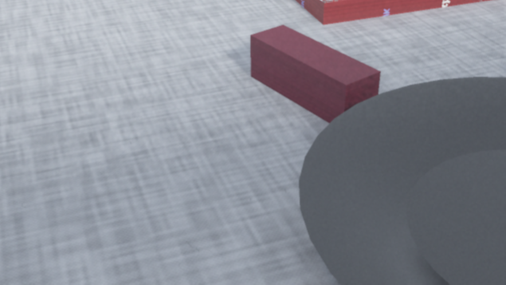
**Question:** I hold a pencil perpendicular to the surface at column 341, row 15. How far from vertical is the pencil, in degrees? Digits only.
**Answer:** 90

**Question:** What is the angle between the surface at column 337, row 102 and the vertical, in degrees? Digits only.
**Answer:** 0

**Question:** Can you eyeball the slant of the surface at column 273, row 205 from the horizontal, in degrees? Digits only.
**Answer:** 0

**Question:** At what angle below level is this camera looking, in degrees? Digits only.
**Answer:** 33

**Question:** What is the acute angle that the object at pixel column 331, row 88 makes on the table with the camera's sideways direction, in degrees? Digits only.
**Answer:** 53

